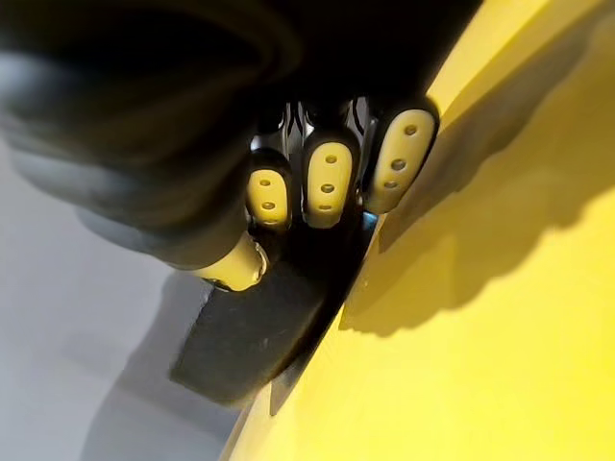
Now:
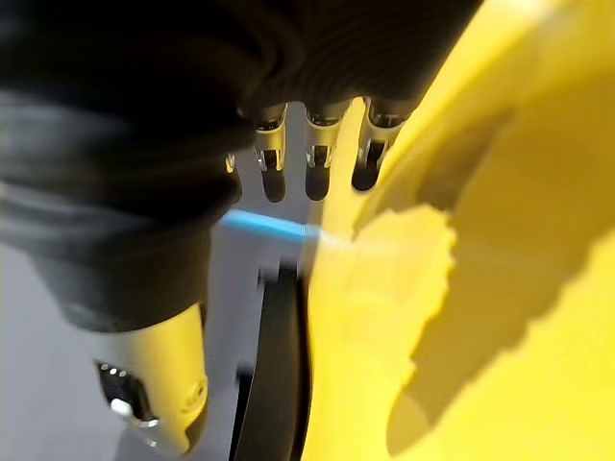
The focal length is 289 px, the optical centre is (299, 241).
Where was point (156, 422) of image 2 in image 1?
moved
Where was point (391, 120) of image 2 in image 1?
on the gripper
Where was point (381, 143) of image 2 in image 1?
on the gripper
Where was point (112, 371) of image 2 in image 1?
on the gripper
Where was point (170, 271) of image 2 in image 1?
on the gripper
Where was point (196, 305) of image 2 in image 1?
on the gripper
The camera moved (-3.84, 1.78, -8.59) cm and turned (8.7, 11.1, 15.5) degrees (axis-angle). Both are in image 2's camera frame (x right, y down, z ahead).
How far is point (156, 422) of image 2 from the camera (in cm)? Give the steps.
In image 1: it moved, so can't triangulate
Depth: about 9.0 cm
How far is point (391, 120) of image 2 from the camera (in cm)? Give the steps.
In image 1: it moves with the camera, so can't triangulate
Depth: about 9.9 cm
